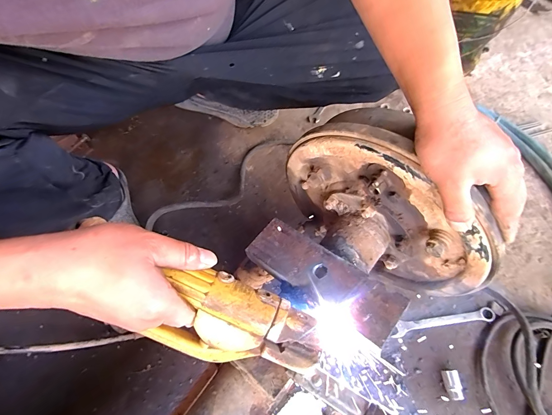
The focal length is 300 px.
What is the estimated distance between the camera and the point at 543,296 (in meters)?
0.53

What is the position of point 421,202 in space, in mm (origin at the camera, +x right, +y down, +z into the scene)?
(164, -5, 336)

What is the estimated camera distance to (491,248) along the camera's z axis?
1.019ft

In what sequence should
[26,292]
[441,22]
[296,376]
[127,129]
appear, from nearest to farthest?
[26,292]
[441,22]
[296,376]
[127,129]

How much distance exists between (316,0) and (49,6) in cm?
35.9

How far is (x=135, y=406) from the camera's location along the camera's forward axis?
0.47 m

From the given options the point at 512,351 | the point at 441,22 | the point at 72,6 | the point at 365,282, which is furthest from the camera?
the point at 512,351

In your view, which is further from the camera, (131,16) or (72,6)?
(131,16)

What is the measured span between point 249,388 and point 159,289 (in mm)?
157

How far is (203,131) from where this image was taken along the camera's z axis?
741 mm

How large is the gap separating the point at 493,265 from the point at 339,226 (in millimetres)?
176

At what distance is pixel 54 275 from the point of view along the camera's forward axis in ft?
0.71

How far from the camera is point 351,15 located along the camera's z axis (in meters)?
0.43

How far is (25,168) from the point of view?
285 mm

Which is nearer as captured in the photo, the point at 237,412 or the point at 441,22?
the point at 441,22

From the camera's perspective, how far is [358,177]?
381 mm

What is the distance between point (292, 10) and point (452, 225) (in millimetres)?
359

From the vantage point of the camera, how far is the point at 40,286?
0.22 metres

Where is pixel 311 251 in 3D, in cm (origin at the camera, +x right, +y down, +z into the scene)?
(4.6, 5.6, 38.1)

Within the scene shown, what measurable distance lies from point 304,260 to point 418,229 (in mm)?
146

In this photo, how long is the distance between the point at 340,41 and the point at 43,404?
71.2cm

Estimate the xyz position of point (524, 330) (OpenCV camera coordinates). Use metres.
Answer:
(0.380, 0.188, 0.455)

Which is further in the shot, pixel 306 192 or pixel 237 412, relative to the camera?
pixel 306 192
